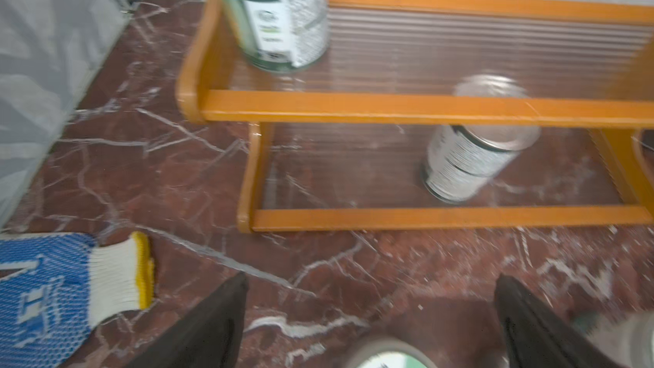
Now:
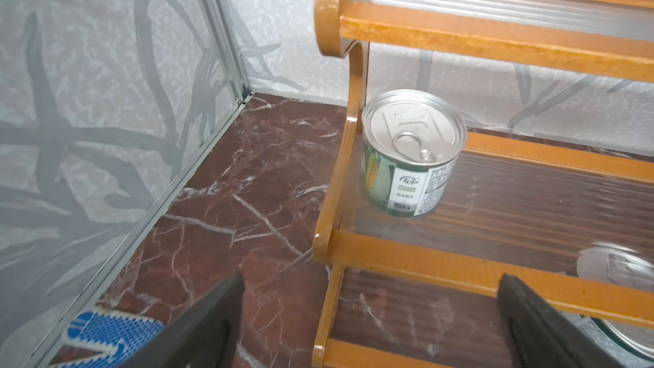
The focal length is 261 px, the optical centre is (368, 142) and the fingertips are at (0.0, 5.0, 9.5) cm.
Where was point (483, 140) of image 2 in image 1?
out of view
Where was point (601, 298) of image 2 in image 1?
[460, 107]
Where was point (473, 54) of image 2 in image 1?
out of view
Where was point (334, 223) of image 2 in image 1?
[202, 80]
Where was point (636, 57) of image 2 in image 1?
out of view
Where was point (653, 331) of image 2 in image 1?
[505, 129]
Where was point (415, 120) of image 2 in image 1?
out of view
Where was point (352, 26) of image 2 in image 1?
out of view
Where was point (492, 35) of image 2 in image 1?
out of view
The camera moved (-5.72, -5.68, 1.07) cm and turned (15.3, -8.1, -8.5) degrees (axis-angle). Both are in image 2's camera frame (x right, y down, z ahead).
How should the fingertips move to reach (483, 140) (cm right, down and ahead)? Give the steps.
In image 1: out of view, so can't triangulate
Depth by eye ≈ 26.1 cm
Right of the camera = (x - centre x) × depth / focal length = (483 - 368) × 26.1 / 261 = 11.5 cm
Down from the camera = (y - centre y) × depth / focal length = (140 - 142) × 26.1 / 261 = -0.2 cm
From the fingertips = (right, down, depth) - fingertips = (11.5, -0.2, 26.1) - (0.0, 5.0, 9.5) = (11.5, -5.2, 16.6) cm
Between the fingers? no
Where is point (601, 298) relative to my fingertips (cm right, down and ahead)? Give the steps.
In image 1: (460, 107)
Lens distortion: small, but non-square pixels can throw off triangulation
Depth by eye ≈ 17.1 cm
Right of the camera ≈ 15.3 cm
Down from the camera ≈ 9.6 cm
From the fingertips = (right, down, depth) - fingertips = (15.3, 9.6, 17.1) - (0.0, 5.0, 9.5) = (15.3, 4.6, 7.6) cm
Between the fingers? no
